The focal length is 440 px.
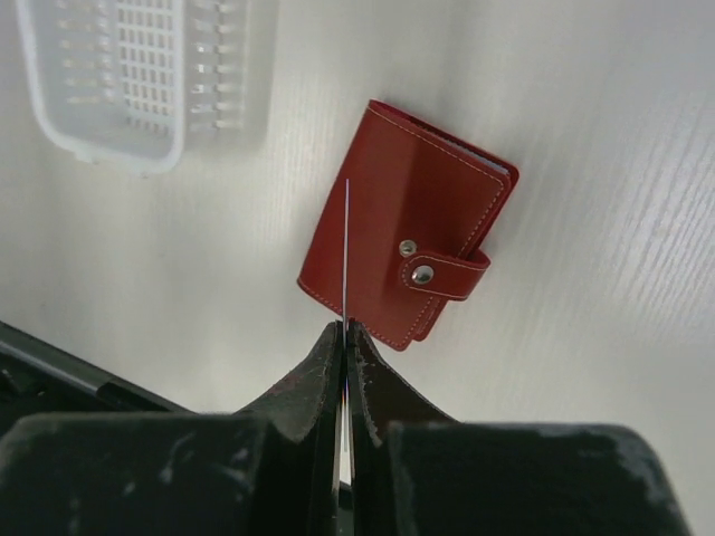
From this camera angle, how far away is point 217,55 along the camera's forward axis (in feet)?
0.76

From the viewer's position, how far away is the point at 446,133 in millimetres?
203

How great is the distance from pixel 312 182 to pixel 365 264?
0.180 ft

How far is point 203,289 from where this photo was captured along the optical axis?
29.6cm

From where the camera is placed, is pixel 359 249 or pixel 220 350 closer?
pixel 359 249

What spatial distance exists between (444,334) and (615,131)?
12.5 cm

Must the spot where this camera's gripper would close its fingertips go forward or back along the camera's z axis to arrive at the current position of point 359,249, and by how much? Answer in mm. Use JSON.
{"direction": "forward", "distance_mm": 75}

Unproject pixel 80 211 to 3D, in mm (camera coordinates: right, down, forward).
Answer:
(-201, -44, 316)

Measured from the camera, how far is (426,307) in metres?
0.22

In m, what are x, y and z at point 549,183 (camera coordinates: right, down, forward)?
(0.085, -0.039, 0.194)

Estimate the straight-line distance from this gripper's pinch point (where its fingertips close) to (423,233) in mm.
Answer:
79

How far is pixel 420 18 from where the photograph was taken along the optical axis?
0.19 meters

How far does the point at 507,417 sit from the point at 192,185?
0.754ft

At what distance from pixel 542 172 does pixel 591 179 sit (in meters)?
0.02

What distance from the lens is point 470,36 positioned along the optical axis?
18.7cm

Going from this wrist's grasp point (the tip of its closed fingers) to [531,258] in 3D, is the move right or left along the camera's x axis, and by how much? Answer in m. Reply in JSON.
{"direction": "right", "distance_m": 0.086}

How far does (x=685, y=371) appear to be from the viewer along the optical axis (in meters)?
0.20

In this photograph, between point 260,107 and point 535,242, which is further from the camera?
point 260,107

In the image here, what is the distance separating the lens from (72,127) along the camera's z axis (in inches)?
9.48

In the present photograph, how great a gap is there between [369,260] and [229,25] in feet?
0.47

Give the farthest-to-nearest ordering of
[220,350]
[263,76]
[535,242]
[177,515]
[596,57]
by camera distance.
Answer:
[220,350] > [263,76] > [535,242] > [596,57] > [177,515]

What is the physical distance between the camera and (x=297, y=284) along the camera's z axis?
244mm

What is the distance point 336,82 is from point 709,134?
15.9cm

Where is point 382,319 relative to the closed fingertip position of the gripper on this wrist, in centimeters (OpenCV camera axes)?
(1.7, 0.5, 8.2)

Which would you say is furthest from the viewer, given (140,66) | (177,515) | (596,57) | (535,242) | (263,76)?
(140,66)

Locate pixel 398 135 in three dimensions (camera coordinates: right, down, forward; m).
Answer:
(0.018, -0.061, 0.198)

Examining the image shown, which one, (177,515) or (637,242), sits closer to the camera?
(177,515)
